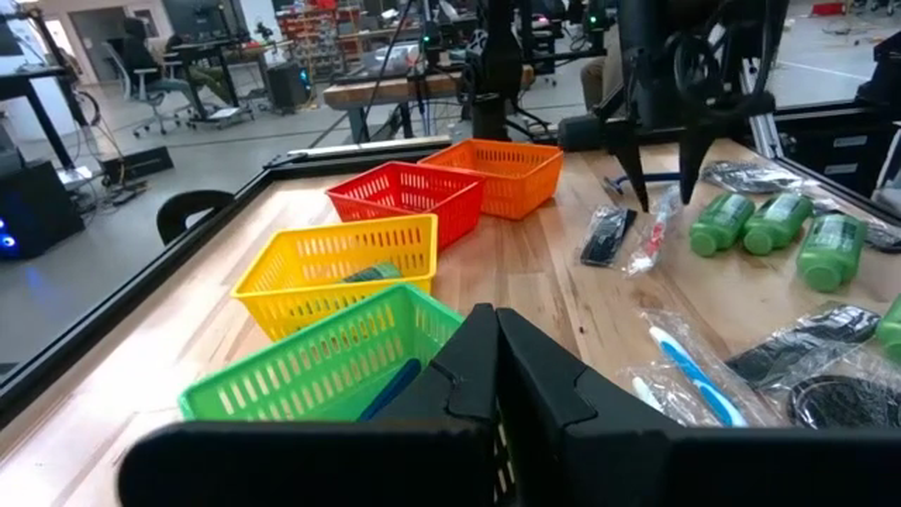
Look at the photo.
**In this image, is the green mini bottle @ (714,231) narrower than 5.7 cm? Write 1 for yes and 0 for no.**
1

